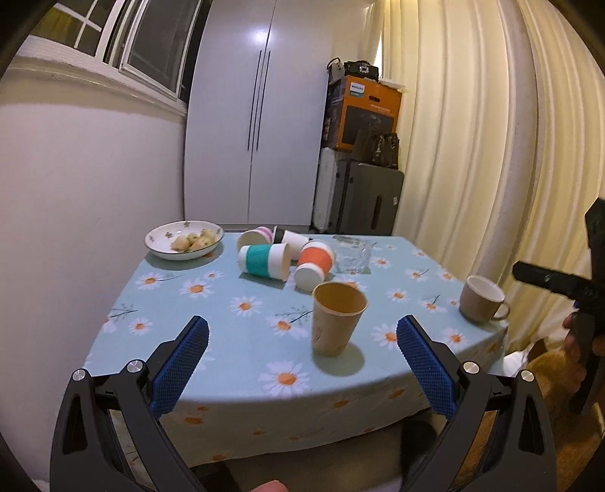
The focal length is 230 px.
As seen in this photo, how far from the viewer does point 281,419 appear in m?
0.256

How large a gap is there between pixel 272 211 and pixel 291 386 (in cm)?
162.5

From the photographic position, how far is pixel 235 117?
1398 millimetres

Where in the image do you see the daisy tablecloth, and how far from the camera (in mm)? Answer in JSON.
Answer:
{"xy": [227, 303], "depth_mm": 379}

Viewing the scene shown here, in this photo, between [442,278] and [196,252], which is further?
[442,278]

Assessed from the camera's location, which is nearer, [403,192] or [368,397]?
[368,397]

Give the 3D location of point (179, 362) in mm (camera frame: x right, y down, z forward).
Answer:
(-49, 42, 75)

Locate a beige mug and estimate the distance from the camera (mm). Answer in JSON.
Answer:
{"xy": [482, 305], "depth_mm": 353}

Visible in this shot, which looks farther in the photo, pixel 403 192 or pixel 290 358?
pixel 403 192

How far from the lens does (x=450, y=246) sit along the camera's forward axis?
41.35 inches

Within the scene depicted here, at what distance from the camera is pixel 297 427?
28.2 cm

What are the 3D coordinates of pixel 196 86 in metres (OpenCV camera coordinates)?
(-0.763, -1.178, 1.210)

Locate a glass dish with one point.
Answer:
[352,257]

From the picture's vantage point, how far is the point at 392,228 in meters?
1.492

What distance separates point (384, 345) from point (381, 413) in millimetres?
145

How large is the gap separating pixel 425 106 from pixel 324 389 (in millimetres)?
1528

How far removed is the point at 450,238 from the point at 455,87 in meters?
0.852

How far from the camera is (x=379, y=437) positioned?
50.7 cm

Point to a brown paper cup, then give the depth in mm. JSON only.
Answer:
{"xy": [337, 322], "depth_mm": 267}

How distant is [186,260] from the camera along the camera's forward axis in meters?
0.483

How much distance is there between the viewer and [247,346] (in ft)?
0.992
